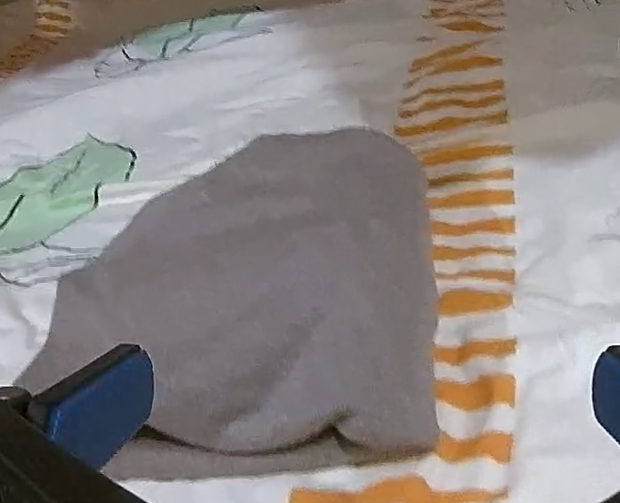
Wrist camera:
Query: How far back from the lens is the point at (x=515, y=452)?
Result: 252 millimetres
Query: How far back from the lens is the point at (x=428, y=122)?
Result: 538 millimetres
Query: How far back from the lens is the point at (x=515, y=114)?
Result: 498 millimetres
Query: How far back from the lens is the point at (x=386, y=197)?
Result: 348 millimetres
Query: How far back from the lens is the point at (x=155, y=173)?
Result: 604 millimetres
Query: How far back from the lens is the point at (x=30, y=269)?
Result: 512 millimetres
